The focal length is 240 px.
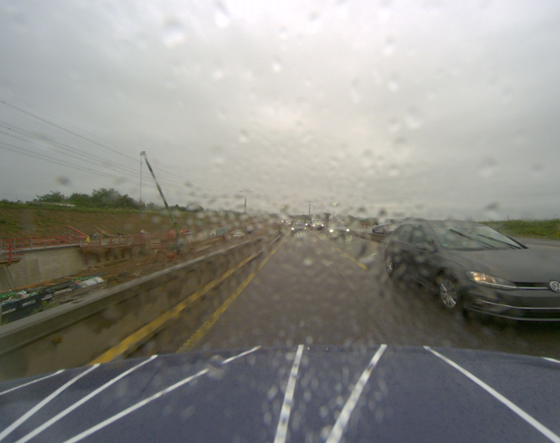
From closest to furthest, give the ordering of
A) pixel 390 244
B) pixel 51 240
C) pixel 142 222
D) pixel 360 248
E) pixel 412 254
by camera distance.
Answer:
pixel 412 254, pixel 390 244, pixel 360 248, pixel 51 240, pixel 142 222

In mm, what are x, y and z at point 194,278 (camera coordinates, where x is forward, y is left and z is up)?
(4906, 1614, -1108)

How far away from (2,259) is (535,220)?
55.3 m

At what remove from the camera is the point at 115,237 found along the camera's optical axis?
157 feet

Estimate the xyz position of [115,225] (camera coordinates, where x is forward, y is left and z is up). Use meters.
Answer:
(53.28, 33.04, -0.85)

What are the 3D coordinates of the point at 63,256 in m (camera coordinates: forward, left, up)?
(35.75, 28.64, -4.69)

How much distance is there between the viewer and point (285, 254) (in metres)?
12.6

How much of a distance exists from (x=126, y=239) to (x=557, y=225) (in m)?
57.8

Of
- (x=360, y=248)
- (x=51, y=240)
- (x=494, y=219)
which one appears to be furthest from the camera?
(x=51, y=240)

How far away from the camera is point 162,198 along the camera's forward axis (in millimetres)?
43556

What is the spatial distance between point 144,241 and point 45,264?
15966 mm

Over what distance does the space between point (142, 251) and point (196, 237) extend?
87.5ft

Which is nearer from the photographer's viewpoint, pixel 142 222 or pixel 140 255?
pixel 140 255

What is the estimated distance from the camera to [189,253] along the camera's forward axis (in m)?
48.5

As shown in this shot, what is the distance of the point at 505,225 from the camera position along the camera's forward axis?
23294 mm

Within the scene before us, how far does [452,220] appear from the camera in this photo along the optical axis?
34.0 meters

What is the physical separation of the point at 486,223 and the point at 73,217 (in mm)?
64054

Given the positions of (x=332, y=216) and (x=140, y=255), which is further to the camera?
(x=140, y=255)

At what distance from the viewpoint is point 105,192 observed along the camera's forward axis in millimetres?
78798

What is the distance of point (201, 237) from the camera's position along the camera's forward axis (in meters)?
81.3

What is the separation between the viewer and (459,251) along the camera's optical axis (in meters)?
4.43

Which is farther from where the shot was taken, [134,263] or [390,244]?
[134,263]

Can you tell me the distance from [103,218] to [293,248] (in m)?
52.4
